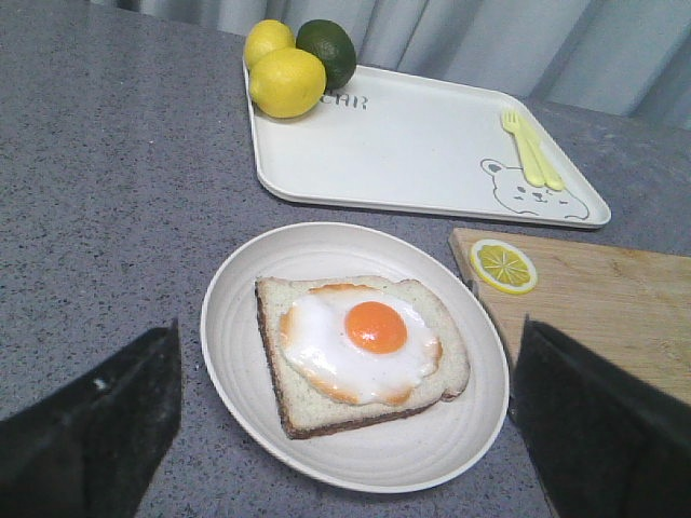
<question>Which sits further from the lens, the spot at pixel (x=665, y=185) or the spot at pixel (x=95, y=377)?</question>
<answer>the spot at pixel (x=665, y=185)</answer>
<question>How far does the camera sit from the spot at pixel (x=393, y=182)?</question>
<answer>approx. 0.518 metres</answer>
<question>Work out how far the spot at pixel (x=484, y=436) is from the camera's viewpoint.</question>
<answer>approx. 0.312 metres</answer>
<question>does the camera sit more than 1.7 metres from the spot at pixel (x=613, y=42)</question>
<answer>no</answer>
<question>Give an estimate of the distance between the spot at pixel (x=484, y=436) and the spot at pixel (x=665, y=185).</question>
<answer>approx. 0.535 metres</answer>
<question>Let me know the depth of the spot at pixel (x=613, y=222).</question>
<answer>approx. 0.584 metres</answer>
